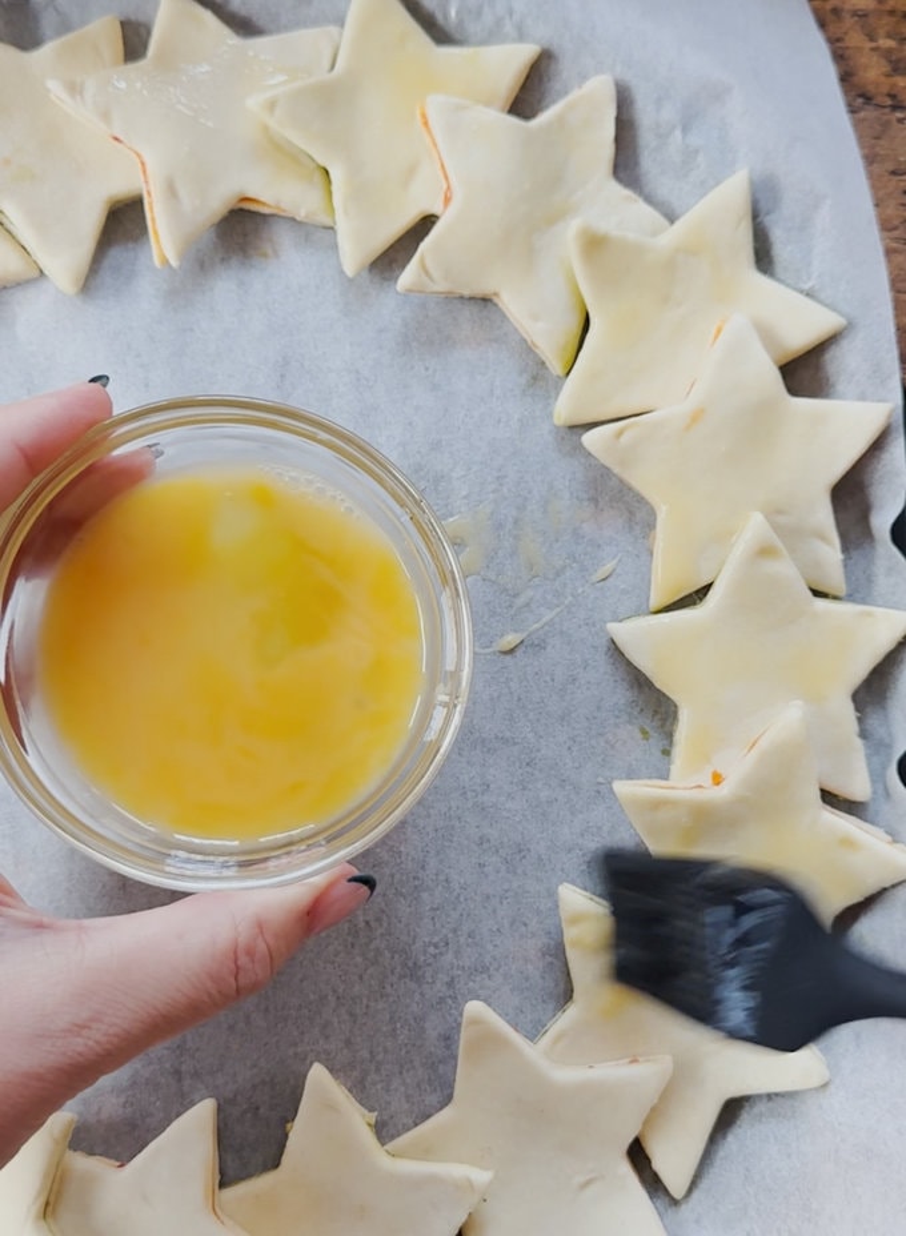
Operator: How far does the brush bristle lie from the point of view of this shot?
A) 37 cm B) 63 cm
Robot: A) 37 cm
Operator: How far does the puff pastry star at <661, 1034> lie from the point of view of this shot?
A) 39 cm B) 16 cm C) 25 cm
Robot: A) 39 cm
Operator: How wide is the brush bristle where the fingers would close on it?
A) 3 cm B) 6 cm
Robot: A) 3 cm
